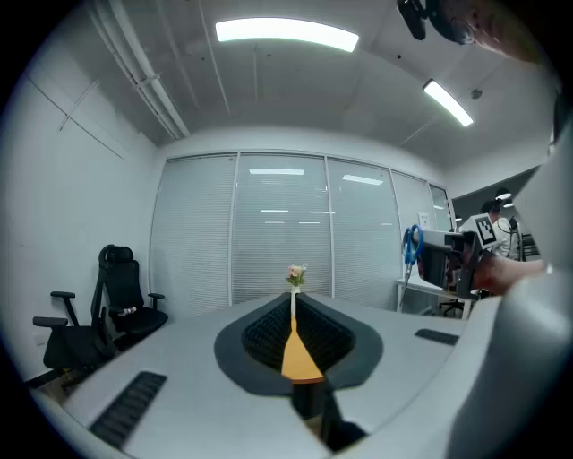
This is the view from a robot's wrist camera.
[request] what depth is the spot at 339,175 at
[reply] ~160 cm
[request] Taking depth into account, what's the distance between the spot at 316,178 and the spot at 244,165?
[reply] ~88 cm
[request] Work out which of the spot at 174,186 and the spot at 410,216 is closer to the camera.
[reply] the spot at 174,186
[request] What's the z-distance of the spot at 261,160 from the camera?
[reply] ~153 cm
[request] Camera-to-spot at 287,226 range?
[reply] ~144 cm
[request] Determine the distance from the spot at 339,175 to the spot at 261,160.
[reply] ~99 cm
